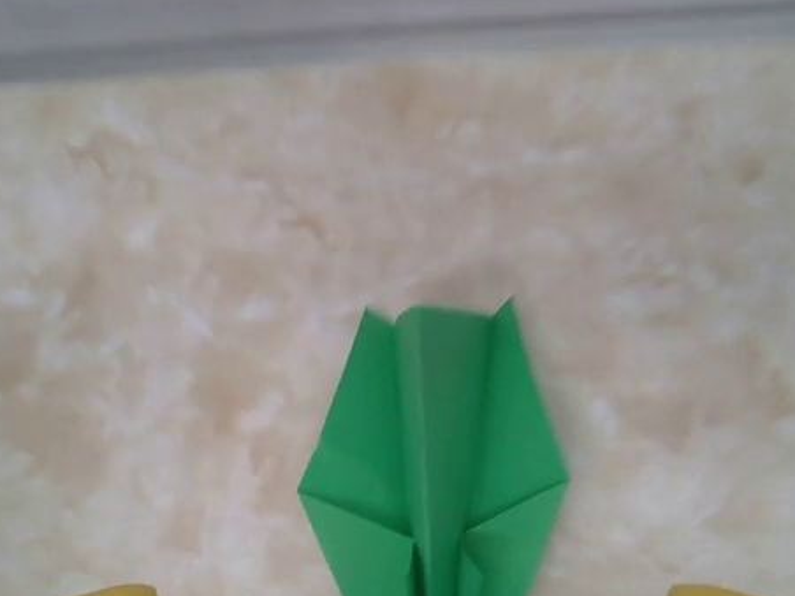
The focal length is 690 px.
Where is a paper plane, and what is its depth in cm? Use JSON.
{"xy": [438, 508], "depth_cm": 27.9}
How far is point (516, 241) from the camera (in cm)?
33.9
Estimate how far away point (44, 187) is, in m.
0.401
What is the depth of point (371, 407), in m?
0.309
